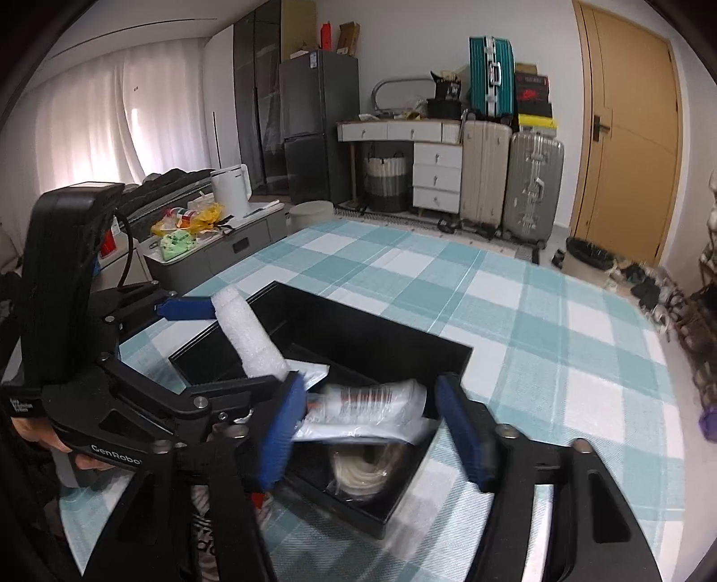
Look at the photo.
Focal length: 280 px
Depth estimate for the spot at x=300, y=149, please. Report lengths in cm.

~203.7 cm

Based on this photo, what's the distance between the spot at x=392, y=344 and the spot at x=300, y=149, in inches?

~95.0 in

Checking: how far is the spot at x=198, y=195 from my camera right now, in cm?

~148.8 cm

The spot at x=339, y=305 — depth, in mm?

~206 mm

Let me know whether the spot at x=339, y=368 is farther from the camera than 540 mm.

No

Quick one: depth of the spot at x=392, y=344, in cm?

~19.8 cm

